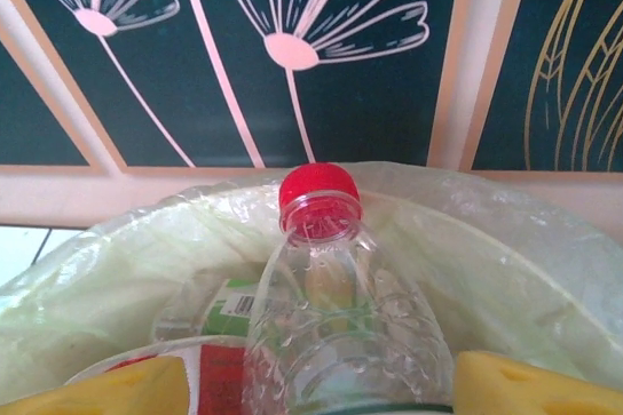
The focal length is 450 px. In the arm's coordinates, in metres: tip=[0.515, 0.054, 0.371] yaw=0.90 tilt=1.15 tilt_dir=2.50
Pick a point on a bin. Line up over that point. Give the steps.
Bin: pixel (568, 293)
Going straight down, the gripper lands at: (325, 403)
Offset right in the picture ≈ 0.086 m
Offset up in the picture ≈ 0.046 m
Picture right, in the arm's axes = (cos(yaw), sin(yaw)) = (cos(0.90), sin(0.90)) = (0.622, 0.783)
Picture up, in the arm's axes = (-sin(yaw), cos(yaw)) = (-0.783, 0.622)
Move = offset right × picture right + offset up × picture up = 0.086 × (0.622, 0.783) + 0.046 × (-0.783, 0.622) = (0.017, 0.096) m
New position = tip + move = (0.515, 0.054) + (0.017, 0.096) = (0.532, 0.150) m
Length of the move = √(0.017² + 0.096²) = 0.097 m
Lined up already (within 0.02 m)? 0.097 ≥ 0.02, so no
